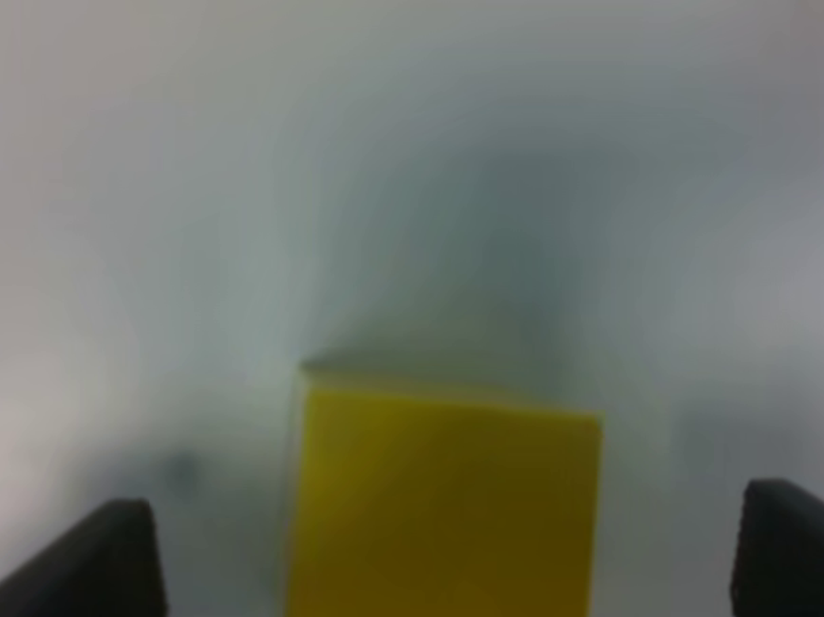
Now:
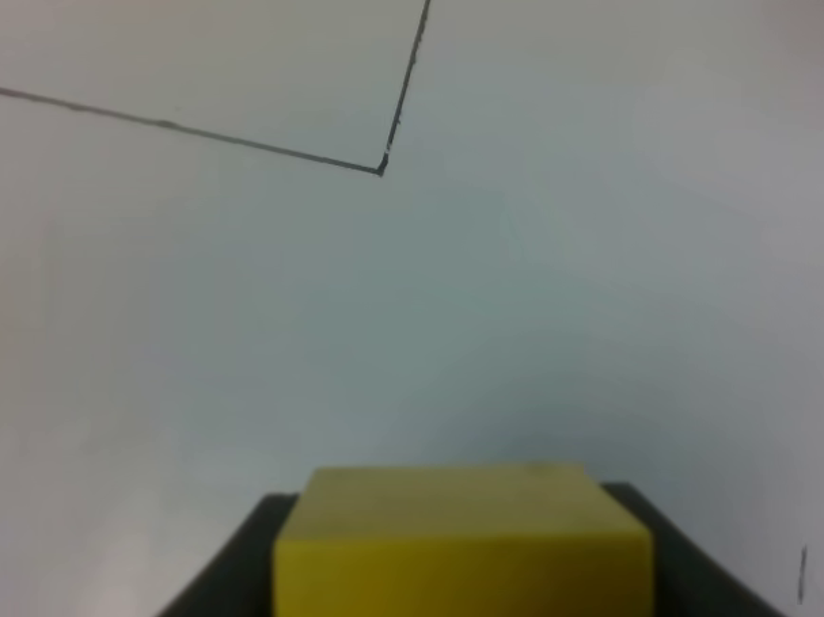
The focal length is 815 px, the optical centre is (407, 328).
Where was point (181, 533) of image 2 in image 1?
out of view
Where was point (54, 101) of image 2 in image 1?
out of view
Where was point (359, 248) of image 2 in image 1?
out of view
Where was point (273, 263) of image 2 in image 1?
out of view
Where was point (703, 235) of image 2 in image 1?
out of view
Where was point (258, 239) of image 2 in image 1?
out of view
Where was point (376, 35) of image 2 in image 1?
out of view
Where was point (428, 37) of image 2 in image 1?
out of view
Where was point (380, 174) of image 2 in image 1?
out of view
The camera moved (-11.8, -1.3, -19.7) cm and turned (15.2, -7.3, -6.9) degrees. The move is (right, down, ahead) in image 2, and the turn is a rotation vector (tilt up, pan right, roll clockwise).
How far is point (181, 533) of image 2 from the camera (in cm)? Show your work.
Match in image 1: out of view, so can't triangulate
Depth by eye ≈ 31.3 cm
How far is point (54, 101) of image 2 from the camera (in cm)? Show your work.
Match in image 1: out of view, so can't triangulate
Depth by eye ≈ 35.5 cm
